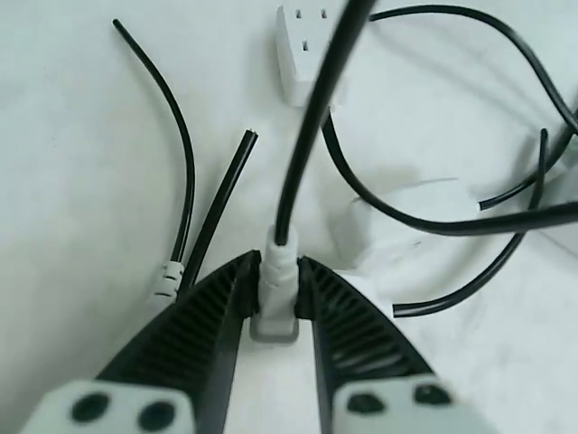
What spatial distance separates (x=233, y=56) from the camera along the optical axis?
20.1 centimetres

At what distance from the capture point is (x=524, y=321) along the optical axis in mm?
171

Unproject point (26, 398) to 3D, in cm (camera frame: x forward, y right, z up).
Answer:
(13.9, -9.3, -6.2)

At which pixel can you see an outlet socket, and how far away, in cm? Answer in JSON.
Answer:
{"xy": [307, 50], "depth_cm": 17.6}

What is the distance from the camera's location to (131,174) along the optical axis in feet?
0.568

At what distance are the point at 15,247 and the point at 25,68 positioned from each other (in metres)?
0.086

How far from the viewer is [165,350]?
9.0cm

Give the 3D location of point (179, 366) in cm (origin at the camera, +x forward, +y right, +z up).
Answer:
(8.5, -2.5, -3.1)

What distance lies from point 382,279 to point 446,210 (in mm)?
39

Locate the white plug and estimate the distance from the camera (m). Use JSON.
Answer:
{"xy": [274, 306], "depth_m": 0.128}

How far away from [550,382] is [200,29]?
0.732 feet

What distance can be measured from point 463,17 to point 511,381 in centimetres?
18.9

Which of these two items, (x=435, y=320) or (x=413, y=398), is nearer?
(x=413, y=398)

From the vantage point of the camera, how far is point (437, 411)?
0.072m

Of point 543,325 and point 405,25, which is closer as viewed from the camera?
point 543,325

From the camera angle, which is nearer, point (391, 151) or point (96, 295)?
point (96, 295)

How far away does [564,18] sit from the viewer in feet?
0.785

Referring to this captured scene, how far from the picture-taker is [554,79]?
221 mm

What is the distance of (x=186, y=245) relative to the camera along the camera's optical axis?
0.164 metres
